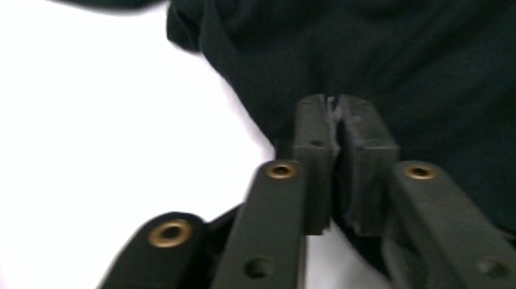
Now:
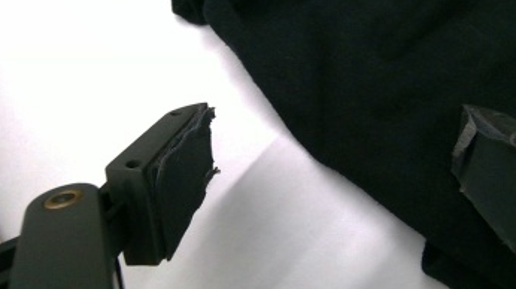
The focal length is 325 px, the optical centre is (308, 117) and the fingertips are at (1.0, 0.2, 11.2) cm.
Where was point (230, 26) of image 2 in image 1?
[227, 59]
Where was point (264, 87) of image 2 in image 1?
[262, 123]
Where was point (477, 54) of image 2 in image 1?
[471, 90]
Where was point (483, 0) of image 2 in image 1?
[484, 33]
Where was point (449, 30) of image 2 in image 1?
[444, 64]
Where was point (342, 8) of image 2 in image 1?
[342, 37]
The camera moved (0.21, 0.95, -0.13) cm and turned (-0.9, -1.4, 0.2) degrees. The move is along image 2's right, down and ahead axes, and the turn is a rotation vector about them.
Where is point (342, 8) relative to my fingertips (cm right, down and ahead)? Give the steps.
In image 1: (342, 37)
Lens distortion: small
Without the rotation = (342, 37) rotated by (0.9, 1.4, -0.2) degrees = (350, 31)
Shift in y = 31 − 8 = 23 px
Pixels from centre = 31 − 117 = -86 px
Depth = (focal length × move down − pixels from centre × move ahead) / shift = (325 × 0.95 − (-86) × (-0.13)) / 23 = (308.75 − 11.18) / 23 = 297.57 / 23 = 12.9 cm
Right of the camera = (x − centre x) × depth / focal length = (342 − 308) × 12.9 / 325 = 1.3 cm
Down from the camera = (y − centre y) × depth / focal length = (8 − 117) × 12.9 / 325 = -4.3 cm
From the fingertips = (right, down, depth) − fingertips = (1.3, -4.3, 12.9) − (1.0, 0.2, 11.2) = (0.3, -4.5, 1.7) cm
If I closed now, would that point be between the fingertips? no
